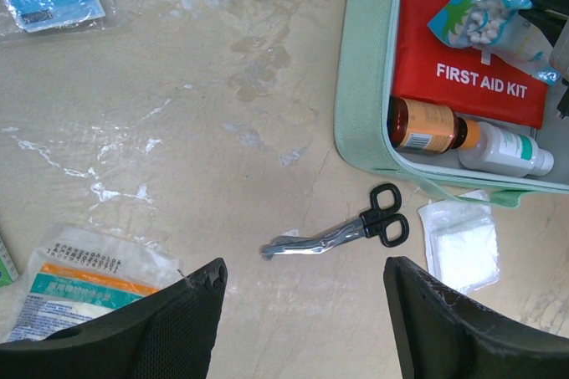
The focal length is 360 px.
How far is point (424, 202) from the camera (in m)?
0.371
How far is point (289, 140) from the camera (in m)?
0.309
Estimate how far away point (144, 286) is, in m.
0.272
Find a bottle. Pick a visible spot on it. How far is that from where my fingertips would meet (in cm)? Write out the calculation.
Where the fingertips would meet: pixel (312, 265), depth ≈ 14.8 cm
Bottle: pixel (428, 131), depth ≈ 30.0 cm
Forward = object depth − fingertip depth = 30.0 − 14.8 = 15.2 cm
Right of the fingertips ≈ 8.9 cm
Down from the fingertips ≈ -8.5 cm
Straight-line distance = √(forward² + right² + down²) = √(15.2² + 8.9² + (-8.5)²) = 19.6 cm
